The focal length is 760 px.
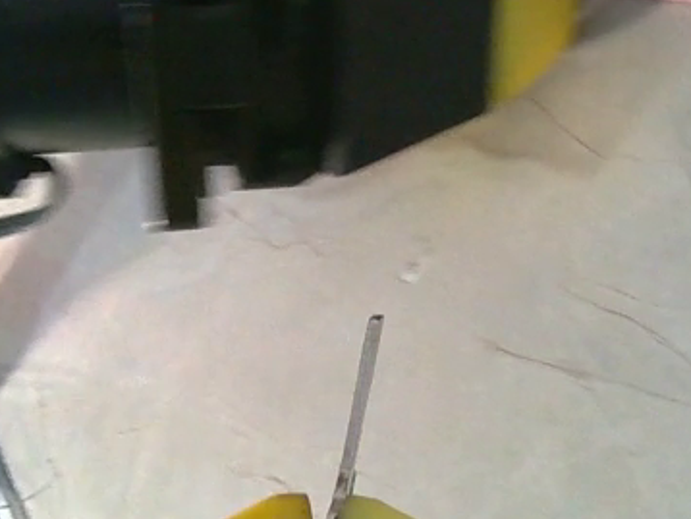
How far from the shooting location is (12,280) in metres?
0.39

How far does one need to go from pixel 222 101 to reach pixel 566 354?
0.298ft

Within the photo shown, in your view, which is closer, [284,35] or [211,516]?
[284,35]

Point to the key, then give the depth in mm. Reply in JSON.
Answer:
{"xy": [358, 404], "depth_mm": 200}

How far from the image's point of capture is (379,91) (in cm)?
15.2

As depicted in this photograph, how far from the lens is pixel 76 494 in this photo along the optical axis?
28.1 cm

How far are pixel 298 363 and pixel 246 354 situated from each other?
26 mm

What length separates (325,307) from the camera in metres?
0.22

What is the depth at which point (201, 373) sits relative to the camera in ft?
0.82

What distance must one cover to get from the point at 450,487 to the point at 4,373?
0.27 metres

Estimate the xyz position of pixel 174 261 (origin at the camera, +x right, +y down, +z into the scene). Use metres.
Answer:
(-0.065, 0.001, 0.286)

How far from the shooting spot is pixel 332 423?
0.20 metres

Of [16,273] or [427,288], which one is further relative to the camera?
[16,273]

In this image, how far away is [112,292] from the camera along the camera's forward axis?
1.024ft

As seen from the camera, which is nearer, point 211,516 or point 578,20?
point 578,20

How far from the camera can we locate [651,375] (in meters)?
0.15

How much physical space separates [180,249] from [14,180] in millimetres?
128

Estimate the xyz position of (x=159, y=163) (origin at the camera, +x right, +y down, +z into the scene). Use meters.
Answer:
(-0.032, -0.017, 0.128)
